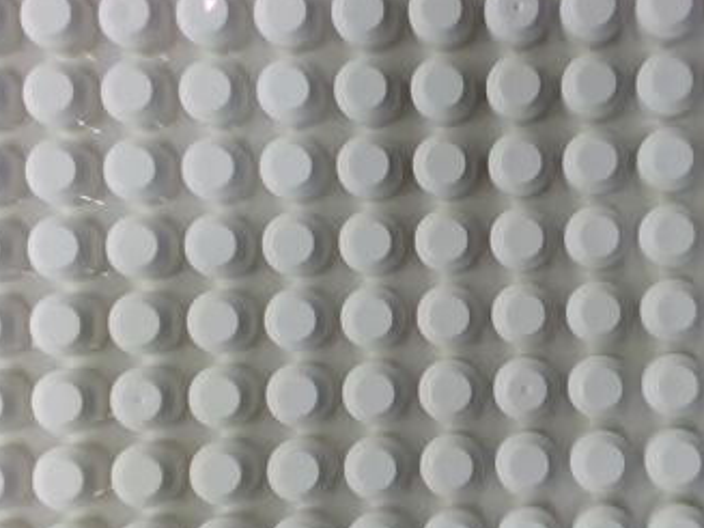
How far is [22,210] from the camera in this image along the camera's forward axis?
1.421ft

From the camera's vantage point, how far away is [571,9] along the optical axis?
1.335 ft

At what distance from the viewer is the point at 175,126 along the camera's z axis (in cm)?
43.0

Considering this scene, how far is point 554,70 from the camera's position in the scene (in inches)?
16.24

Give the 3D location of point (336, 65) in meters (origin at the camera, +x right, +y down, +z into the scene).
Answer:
(-0.006, -0.084, 0.424)

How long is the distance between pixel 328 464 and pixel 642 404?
0.446 ft

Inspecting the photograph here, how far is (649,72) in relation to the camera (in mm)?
402

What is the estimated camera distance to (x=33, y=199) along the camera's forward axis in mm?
433

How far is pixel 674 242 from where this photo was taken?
15.62 inches

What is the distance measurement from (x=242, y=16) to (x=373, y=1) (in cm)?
5.6

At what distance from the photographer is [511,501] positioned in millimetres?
405

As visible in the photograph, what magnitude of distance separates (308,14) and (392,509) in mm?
211

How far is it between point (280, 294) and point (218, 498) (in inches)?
3.52

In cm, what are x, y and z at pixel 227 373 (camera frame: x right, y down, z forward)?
(-5.2, 4.6, 41.6)

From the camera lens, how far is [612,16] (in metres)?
0.403

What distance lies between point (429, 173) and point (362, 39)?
0.205 ft

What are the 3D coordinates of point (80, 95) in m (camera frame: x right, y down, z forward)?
(-0.112, -0.069, 0.430)

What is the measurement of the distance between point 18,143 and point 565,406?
0.839 ft
